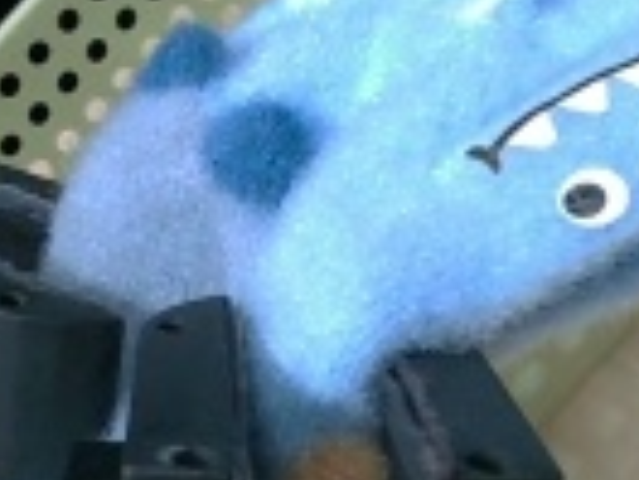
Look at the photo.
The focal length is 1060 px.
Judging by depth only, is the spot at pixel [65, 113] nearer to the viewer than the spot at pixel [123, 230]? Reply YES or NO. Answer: NO.
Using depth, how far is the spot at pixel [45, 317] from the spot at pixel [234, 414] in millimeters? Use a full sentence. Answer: The estimated distance from the spot at pixel [234, 414] to the spot at pixel [45, 317] is 42 millimetres.
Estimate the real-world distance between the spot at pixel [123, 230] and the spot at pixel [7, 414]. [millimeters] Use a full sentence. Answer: The straight-line distance between the spot at pixel [123, 230] and the spot at pixel [7, 414] is 26 millimetres.
